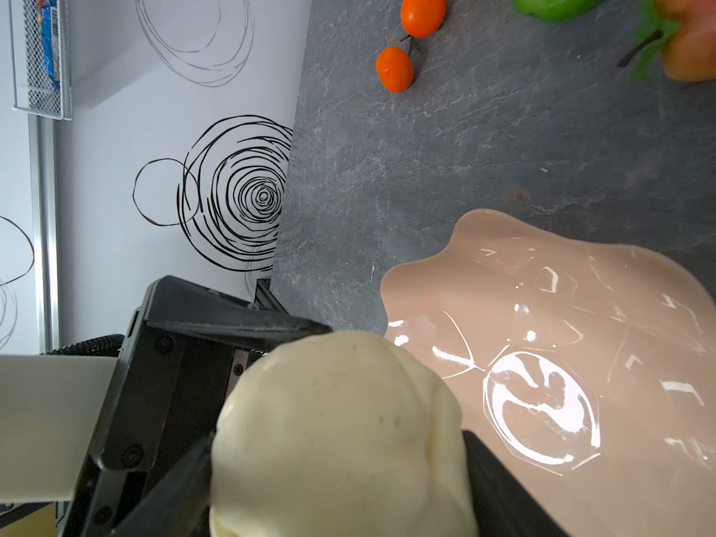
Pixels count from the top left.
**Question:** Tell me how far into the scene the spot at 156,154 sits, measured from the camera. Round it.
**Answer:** 56 centimetres

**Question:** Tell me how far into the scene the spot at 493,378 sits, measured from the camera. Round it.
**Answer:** 26 centimetres

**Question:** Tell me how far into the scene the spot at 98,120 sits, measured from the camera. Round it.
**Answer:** 50 centimetres

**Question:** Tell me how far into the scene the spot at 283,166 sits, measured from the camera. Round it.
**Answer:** 69 centimetres

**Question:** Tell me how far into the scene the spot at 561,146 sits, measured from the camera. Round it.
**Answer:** 24 centimetres

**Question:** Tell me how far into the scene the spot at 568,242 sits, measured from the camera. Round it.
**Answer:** 18 centimetres

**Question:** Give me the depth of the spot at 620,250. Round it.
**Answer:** 15 centimetres

